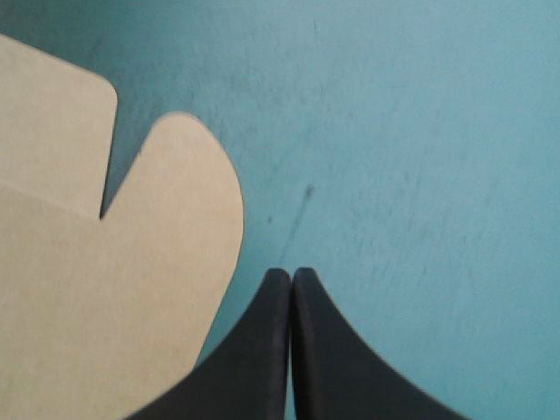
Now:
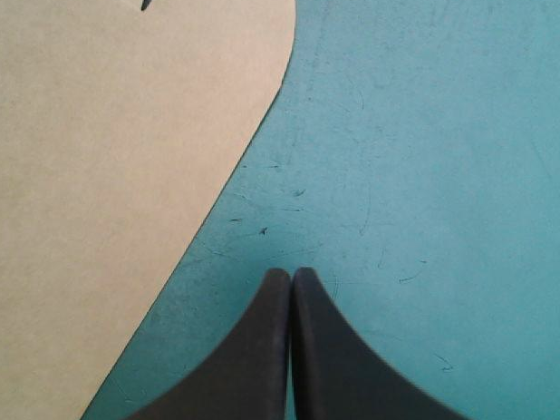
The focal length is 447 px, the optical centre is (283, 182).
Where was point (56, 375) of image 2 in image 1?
out of view
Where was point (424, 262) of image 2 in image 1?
out of view
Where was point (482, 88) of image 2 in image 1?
[406, 349]
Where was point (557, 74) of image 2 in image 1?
[470, 341]
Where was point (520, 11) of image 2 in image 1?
[446, 280]
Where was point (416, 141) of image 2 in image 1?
hidden
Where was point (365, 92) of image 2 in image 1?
hidden
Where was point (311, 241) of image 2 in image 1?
out of view
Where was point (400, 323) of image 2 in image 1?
out of view
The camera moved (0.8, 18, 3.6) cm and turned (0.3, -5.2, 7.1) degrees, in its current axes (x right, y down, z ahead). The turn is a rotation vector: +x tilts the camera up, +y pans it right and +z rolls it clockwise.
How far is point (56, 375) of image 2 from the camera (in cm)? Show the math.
Same point in image 1: out of view, so can't triangulate
Estimated depth ≈ 25.9 cm
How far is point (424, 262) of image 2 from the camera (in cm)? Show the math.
Same point in image 1: out of view, so can't triangulate
Estimated depth ≈ 28.4 cm
